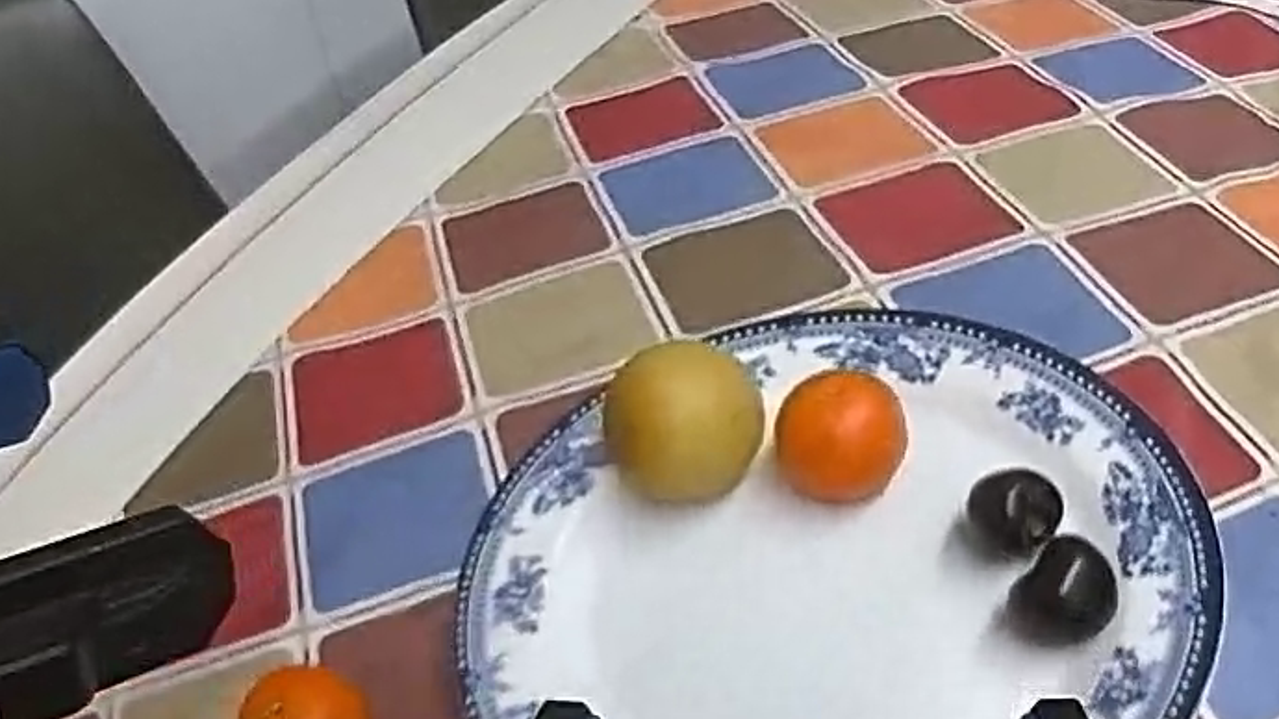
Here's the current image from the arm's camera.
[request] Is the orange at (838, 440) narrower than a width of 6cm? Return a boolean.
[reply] true
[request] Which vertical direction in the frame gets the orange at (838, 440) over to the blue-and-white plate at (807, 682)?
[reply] down
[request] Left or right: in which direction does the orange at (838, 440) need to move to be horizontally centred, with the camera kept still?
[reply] left
